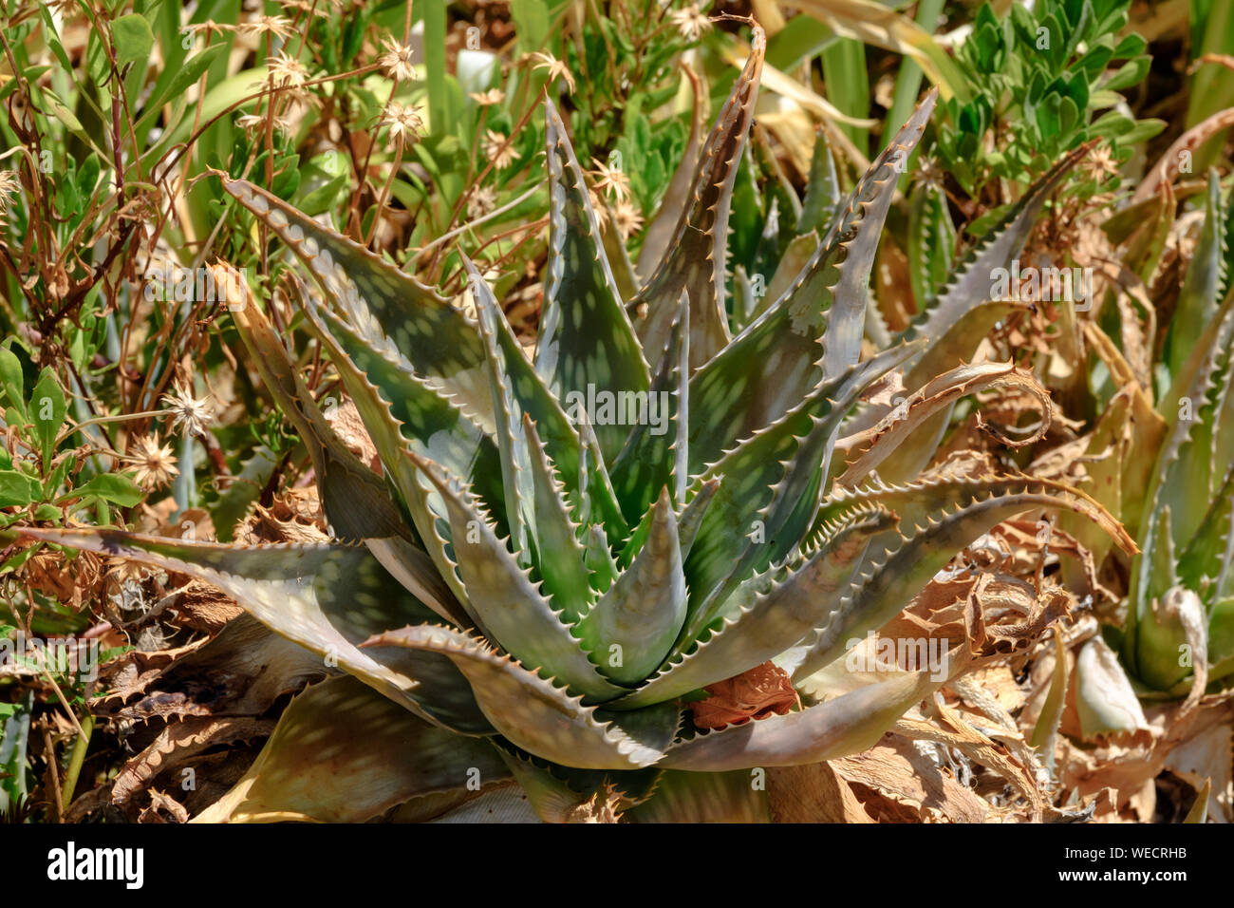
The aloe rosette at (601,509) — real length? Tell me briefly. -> 481 millimeters, roughly.
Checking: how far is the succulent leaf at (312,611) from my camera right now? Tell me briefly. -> Estimated at 775 millimeters.
